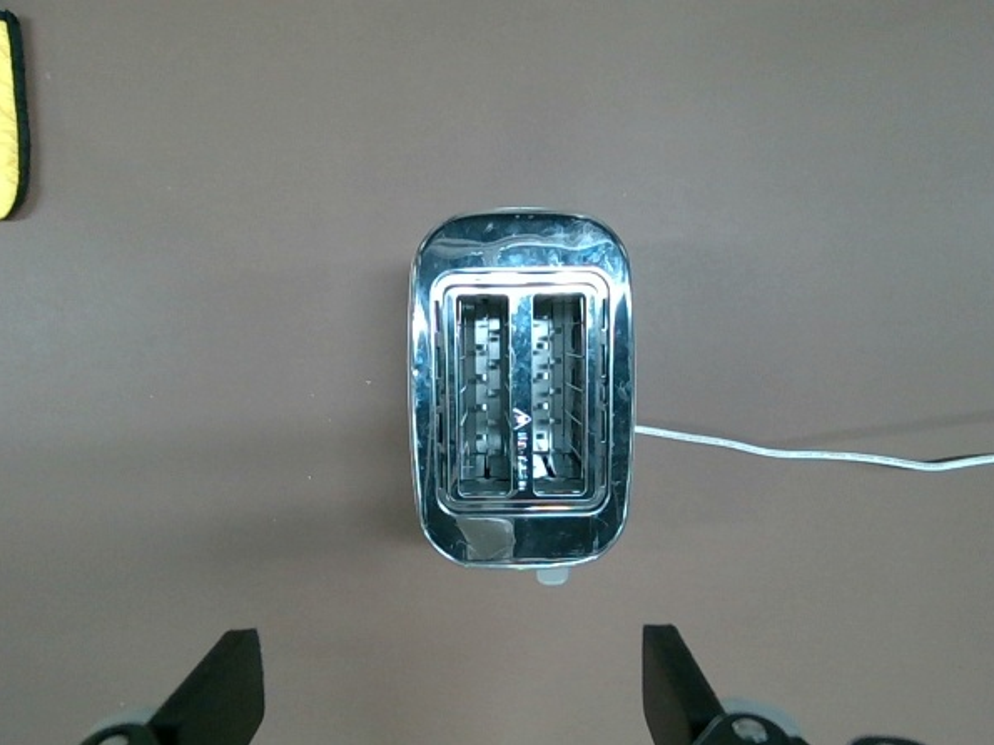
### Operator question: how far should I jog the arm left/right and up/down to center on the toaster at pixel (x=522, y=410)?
3.2 cm right, then 2.3 cm up.

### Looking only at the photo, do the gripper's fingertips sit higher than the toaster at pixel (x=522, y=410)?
No.

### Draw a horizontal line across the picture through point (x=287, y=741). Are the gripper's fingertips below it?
No.

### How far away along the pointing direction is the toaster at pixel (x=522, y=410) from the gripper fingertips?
About 28.0 cm.

